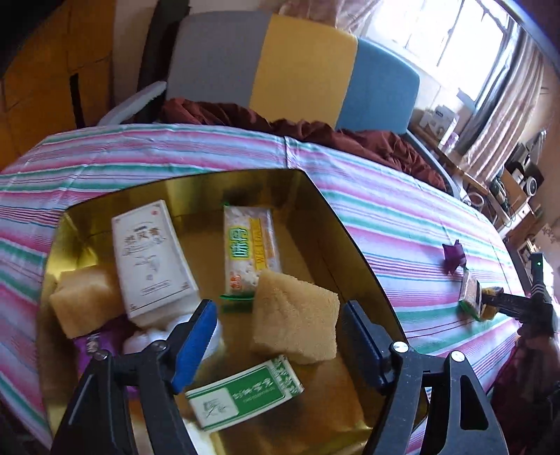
### Depth reading at the gold tin seen at (335, 224)?
0.192 metres

### Could you check which is nearer to the camera, the green-and-white box seen at (244, 395) or the tan sponge seen at (296, 316)?
The green-and-white box

### Estimate the real-world distance between the gold tin seen at (335, 224) and the surface at (462, 258).
0.273 metres

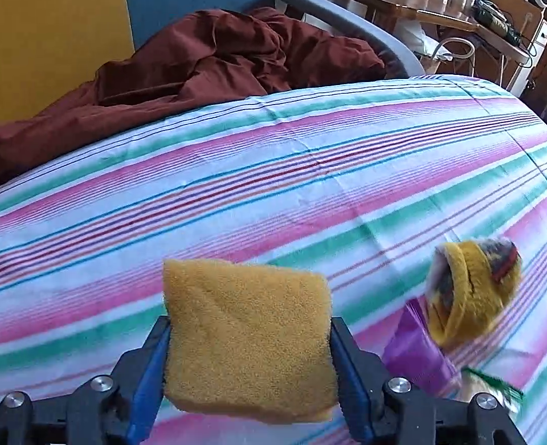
### Depth reading at the squashy square yellow sponge seen at (251, 350)?
0.095 metres

### Could you check which is nearer to the camera, the striped pink-and-green bedsheet seen at (200, 200) or the surface at (108, 7)?
The striped pink-and-green bedsheet seen at (200, 200)

### Estimate the real-world distance between the surface at (108, 7) and the striped pink-and-green bedsheet seen at (200, 200).
0.603 metres

